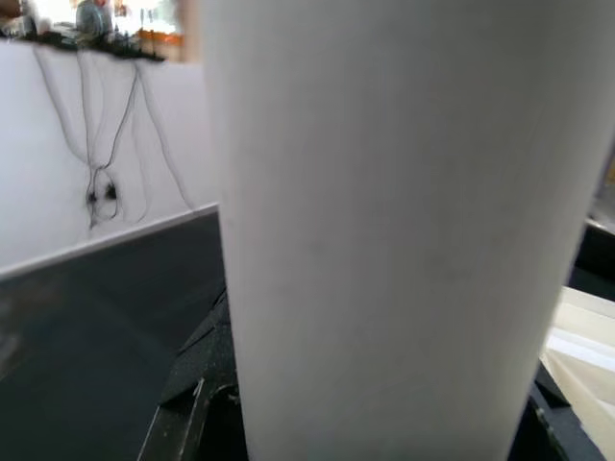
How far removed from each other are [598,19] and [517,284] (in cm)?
3.3

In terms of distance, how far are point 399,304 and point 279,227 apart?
19 millimetres

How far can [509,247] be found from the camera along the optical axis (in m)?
0.05

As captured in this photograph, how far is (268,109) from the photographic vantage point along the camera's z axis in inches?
1.87

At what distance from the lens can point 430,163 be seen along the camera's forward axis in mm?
46

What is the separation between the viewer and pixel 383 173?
0.153 feet

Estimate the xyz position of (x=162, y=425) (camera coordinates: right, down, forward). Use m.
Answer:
(-0.022, 0.030, 0.059)

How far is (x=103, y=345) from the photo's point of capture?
345mm

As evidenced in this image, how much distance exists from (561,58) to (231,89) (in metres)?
0.04

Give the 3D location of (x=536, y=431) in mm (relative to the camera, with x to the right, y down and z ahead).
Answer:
(37, 33, 63)

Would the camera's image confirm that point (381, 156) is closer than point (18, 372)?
Yes

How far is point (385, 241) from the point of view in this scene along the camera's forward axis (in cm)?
4.9

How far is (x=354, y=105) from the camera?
45 millimetres

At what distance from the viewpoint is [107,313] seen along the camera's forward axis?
385mm

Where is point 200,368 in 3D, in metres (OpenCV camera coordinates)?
(-0.018, 0.024, 0.066)

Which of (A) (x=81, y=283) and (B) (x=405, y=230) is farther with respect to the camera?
(A) (x=81, y=283)

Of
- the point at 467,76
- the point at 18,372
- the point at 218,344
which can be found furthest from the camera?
the point at 18,372

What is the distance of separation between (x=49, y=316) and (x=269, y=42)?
16.34 inches

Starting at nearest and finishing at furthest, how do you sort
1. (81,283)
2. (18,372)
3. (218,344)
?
1. (218,344)
2. (18,372)
3. (81,283)

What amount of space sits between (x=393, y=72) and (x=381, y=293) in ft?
0.09

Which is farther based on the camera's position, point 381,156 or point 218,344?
point 218,344

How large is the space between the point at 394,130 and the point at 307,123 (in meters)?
0.01

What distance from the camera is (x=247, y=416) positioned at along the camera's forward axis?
61 millimetres
